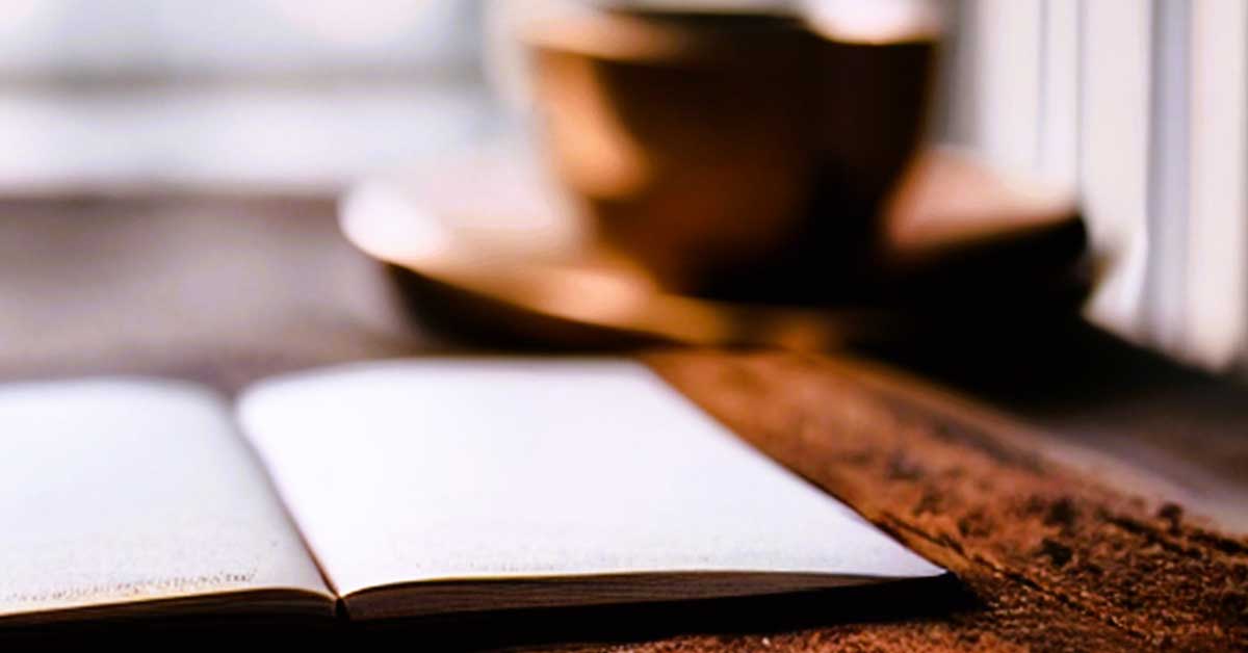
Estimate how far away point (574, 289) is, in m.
0.843
